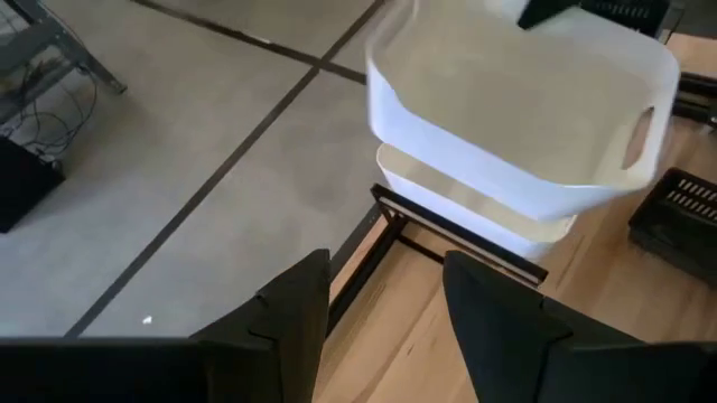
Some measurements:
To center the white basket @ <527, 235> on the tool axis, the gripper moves 137 mm to the right and 80 mm down.
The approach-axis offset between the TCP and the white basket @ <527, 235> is 198 mm.
